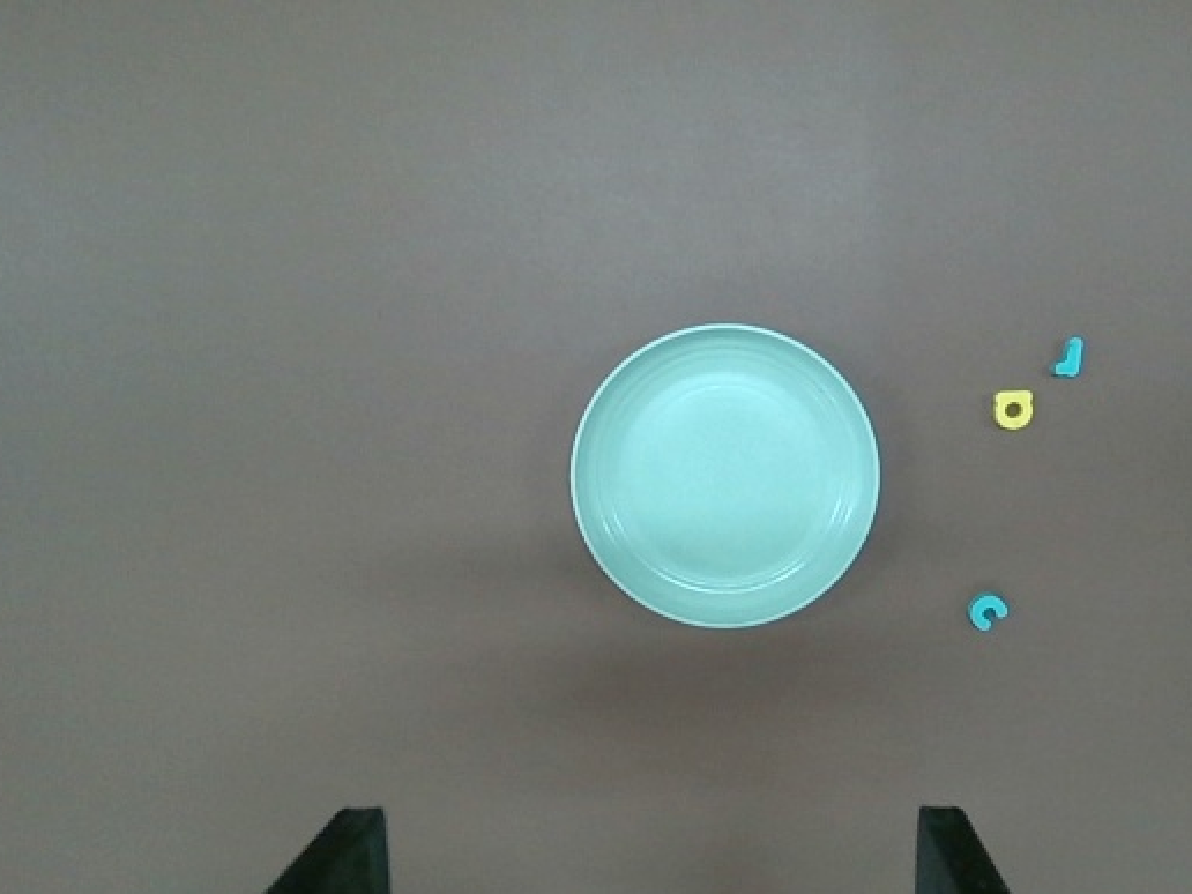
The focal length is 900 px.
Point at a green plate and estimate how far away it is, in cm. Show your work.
Pixel: (721, 456)
Opposite edges: (616, 584), (832, 368)
Span in pixels = √((832 - 616)² + (584 - 368)²) = 305 px
Actual span ≈ 19.7 cm
Distance from the camera = focal length · actual span / span in pixels = 900 · 19.7 / 305 = 58.1 cm
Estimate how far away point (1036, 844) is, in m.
0.646
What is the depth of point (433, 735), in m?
0.627
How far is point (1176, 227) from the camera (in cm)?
57.4
